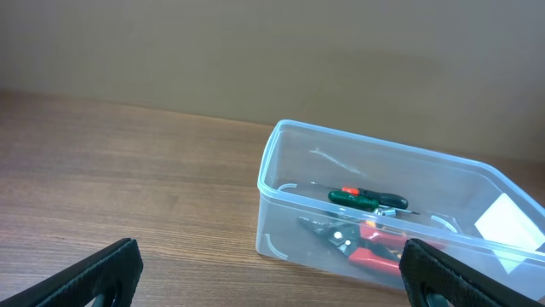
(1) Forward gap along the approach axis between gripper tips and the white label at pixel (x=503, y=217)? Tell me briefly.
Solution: About 21.0 cm along the axis.
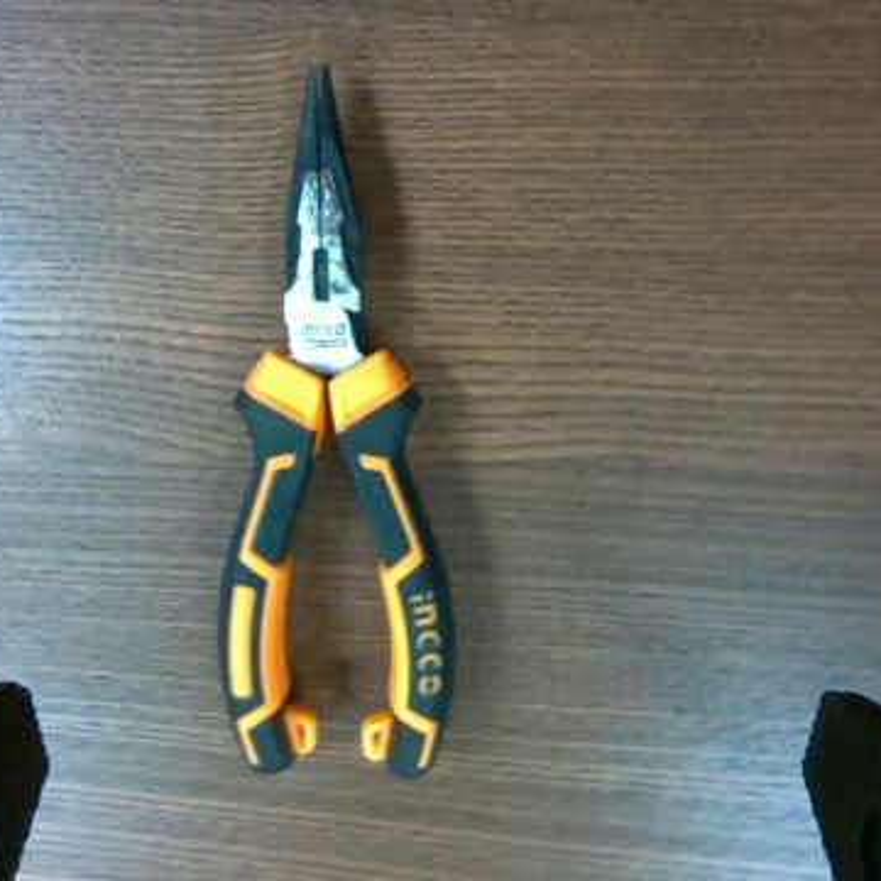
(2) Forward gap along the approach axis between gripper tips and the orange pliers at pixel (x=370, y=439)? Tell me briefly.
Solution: About 9.0 cm along the axis.
